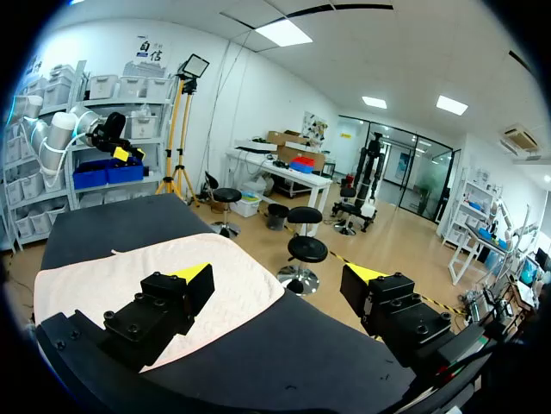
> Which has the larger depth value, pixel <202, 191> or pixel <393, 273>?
pixel <202, 191>
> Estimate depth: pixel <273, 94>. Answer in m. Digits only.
2.79
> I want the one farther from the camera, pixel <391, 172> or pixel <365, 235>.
pixel <391, 172>
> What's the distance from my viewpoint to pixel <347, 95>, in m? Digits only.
3.41
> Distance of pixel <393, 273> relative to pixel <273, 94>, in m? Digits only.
3.25
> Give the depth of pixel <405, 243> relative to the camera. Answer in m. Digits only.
2.23
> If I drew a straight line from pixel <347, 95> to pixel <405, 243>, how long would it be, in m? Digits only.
3.34
